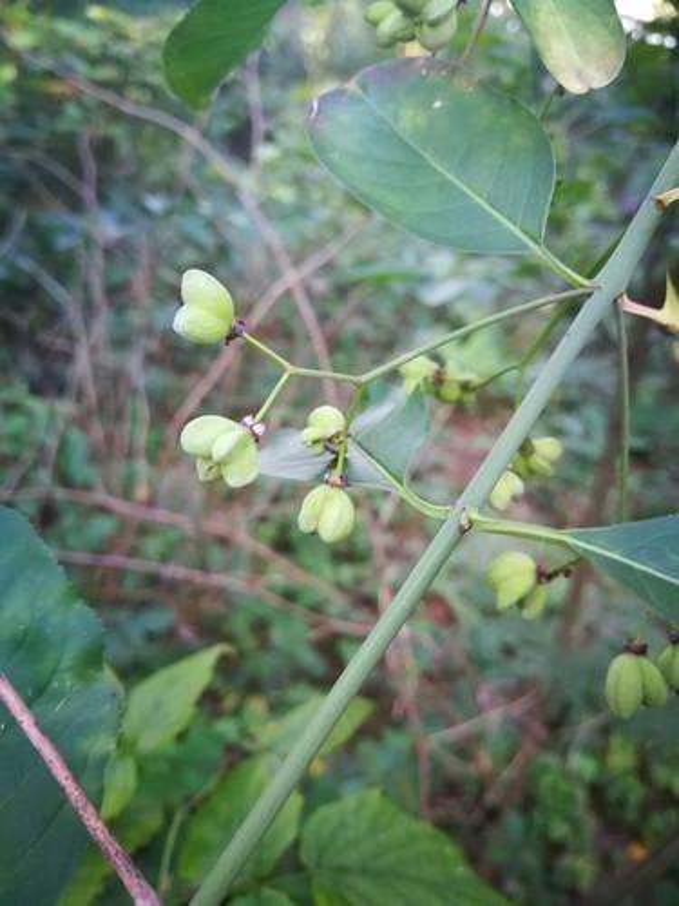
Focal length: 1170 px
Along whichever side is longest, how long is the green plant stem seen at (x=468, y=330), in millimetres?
I'd put the green plant stem seen at (x=468, y=330) at 33 millimetres.
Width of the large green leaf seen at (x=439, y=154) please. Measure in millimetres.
roughly 24 millimetres
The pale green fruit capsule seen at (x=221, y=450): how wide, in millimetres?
Something like 12 millimetres.
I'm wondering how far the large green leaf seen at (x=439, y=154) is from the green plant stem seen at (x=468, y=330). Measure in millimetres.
Approximately 31 millimetres.
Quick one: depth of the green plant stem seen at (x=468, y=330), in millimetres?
Looks like 158 millimetres.
